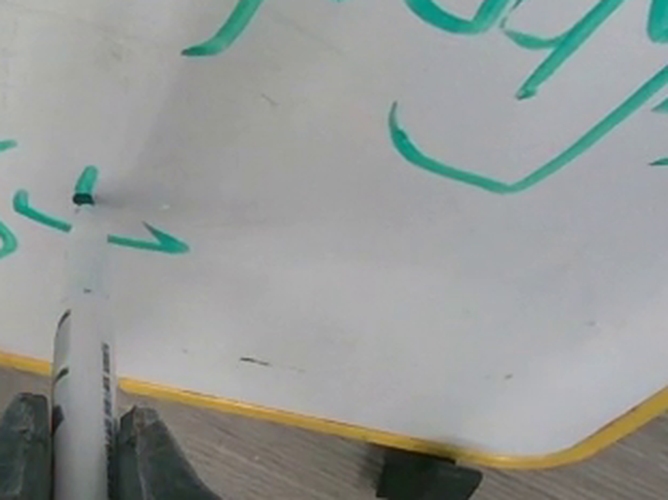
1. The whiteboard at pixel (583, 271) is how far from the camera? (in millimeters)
185 mm
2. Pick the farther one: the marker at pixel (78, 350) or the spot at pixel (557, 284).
the spot at pixel (557, 284)
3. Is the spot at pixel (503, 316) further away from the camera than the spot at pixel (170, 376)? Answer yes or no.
no
